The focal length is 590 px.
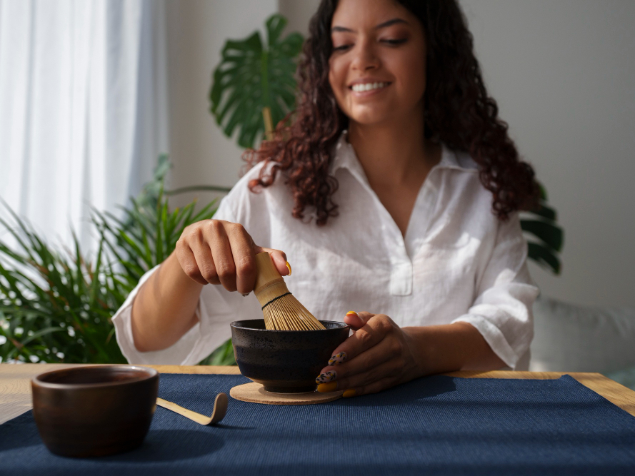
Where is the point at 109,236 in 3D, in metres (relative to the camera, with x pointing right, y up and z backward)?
(-0.87, 0.01, -2.46)

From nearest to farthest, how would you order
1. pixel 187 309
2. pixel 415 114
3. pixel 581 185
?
pixel 187 309 < pixel 415 114 < pixel 581 185

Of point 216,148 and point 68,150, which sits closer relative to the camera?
point 68,150

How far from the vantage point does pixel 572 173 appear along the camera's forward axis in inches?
112

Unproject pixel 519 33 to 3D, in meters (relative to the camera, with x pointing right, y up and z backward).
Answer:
(1.00, 1.02, -2.90)

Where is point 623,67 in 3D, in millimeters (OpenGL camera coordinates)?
(1496, 833, -2850)

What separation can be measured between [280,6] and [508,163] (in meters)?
2.03

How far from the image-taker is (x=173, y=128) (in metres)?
2.87

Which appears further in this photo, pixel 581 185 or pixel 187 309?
pixel 581 185

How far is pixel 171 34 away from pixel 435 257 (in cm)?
212

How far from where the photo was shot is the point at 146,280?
3.52 ft

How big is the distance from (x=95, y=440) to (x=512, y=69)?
287cm

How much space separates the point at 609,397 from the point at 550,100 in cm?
247

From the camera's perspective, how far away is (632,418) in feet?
1.99

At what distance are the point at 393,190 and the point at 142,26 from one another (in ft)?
5.55

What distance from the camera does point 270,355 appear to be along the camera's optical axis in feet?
2.19

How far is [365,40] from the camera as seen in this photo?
50.8 inches

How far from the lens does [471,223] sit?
1332mm

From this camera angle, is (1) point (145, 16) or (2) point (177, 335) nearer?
(2) point (177, 335)

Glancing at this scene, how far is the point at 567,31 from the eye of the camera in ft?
9.41

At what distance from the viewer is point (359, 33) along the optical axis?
1296 millimetres

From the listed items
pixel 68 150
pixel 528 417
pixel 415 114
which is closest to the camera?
pixel 528 417

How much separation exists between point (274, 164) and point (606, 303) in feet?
7.17
